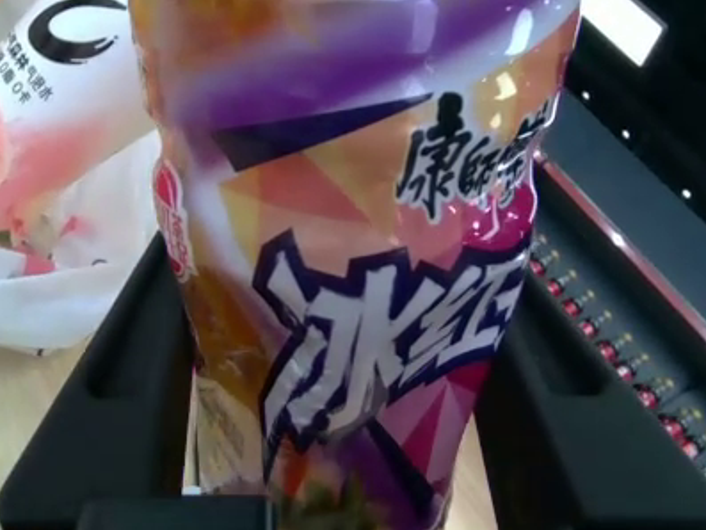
**Give me the difference in range between the surface at (427, 489) and the surface at (365, 249), the first being farther. Measure in m.**
Seen from the camera, the surface at (427, 489) lies further off than the surface at (365, 249) by about 0.026 metres.

**Give me the difference in range between the surface at (401, 408) and the surface at (541, 29), the first being farther. Measure in m.**
Seen from the camera, the surface at (401, 408) lies further off than the surface at (541, 29) by about 0.020 metres.

**Give me the difference in range between the surface at (11, 75) and the surface at (160, 461), the first being farther. Measure in m.**
Seen from the camera, the surface at (11, 75) lies further off than the surface at (160, 461) by about 0.118 metres.

**How far off is the surface at (11, 75) from the surface at (401, 408) (m)?**
The estimated distance from the surface at (11, 75) to the surface at (401, 408) is 0.188 metres.

**What's the z-distance of the surface at (520, 118) from the camera (m)?**
The scene depth at the surface at (520, 118) is 0.071 metres.

**Kindly provide the distance between the surface at (541, 29) and the surface at (520, 118). Measure in m.**
A string stretched from the surface at (541, 29) to the surface at (520, 118) would measure 0.010 metres.

